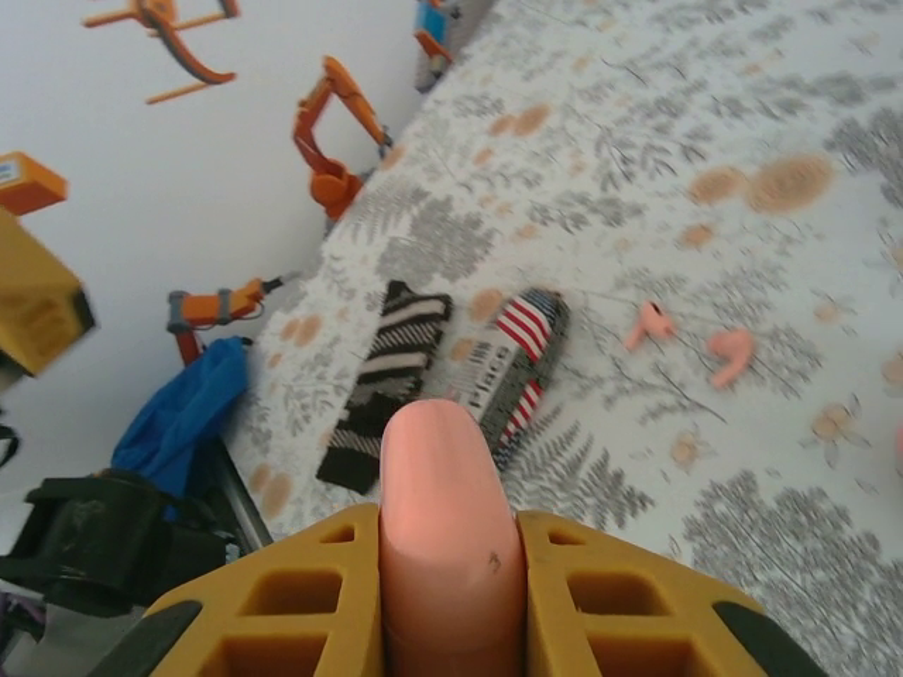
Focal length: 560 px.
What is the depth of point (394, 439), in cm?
10.3
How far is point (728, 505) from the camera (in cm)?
24.6
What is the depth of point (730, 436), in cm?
26.0
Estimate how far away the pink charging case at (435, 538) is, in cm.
8.1
